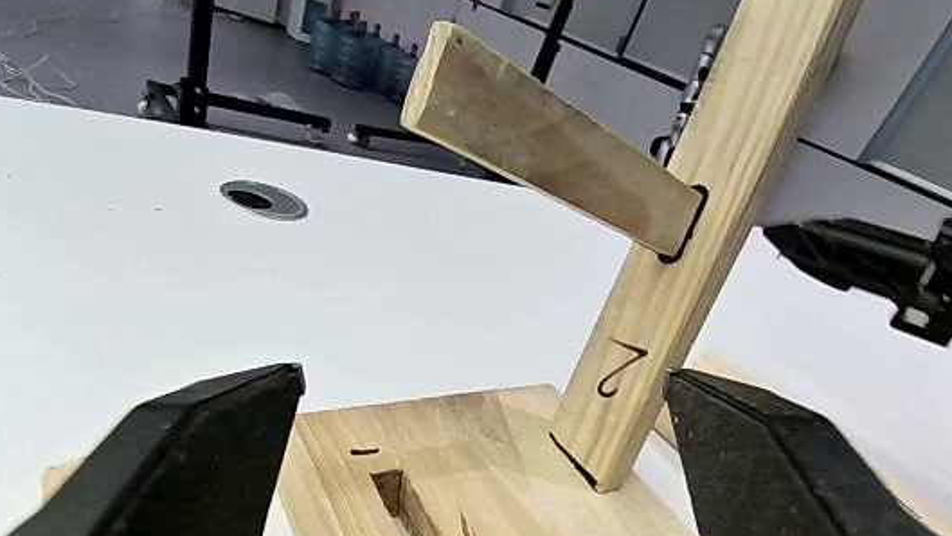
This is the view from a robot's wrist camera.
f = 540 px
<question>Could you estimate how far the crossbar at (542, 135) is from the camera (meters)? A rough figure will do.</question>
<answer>0.15</answer>
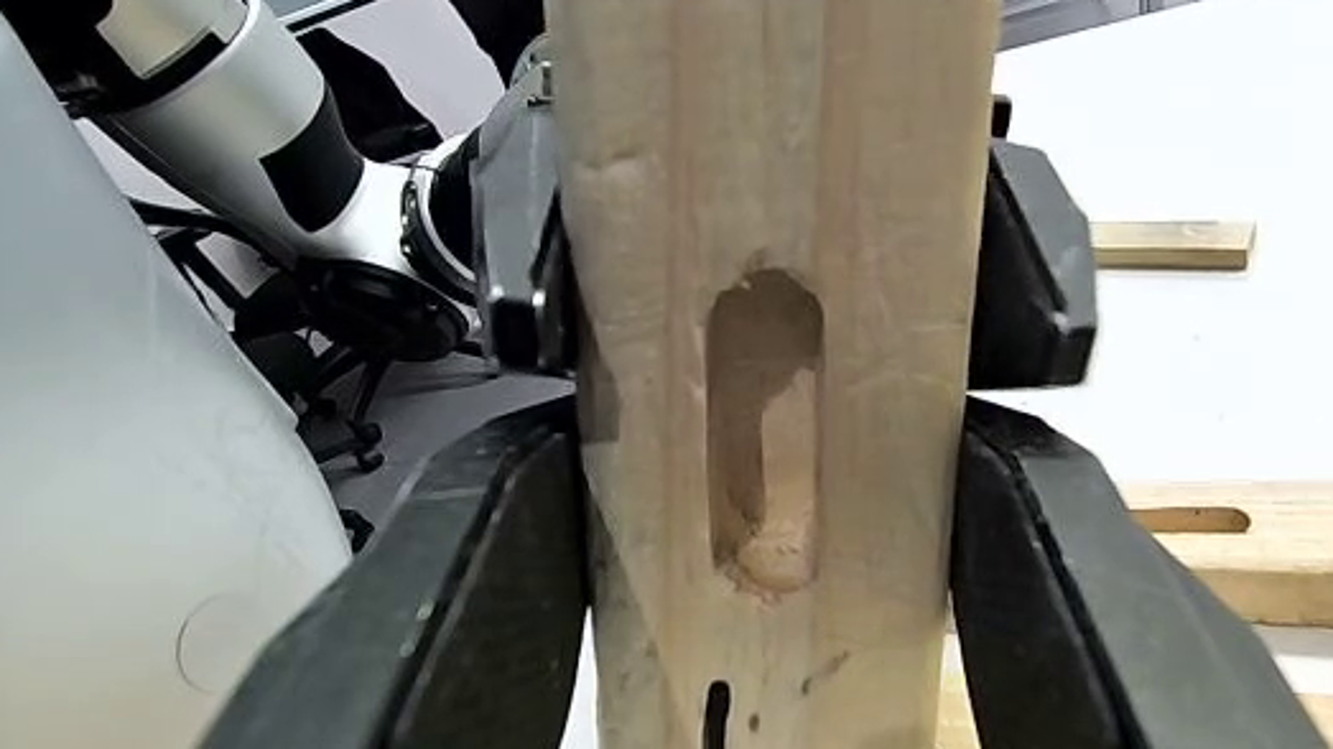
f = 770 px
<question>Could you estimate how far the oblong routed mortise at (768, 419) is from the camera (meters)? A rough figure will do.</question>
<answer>0.08</answer>
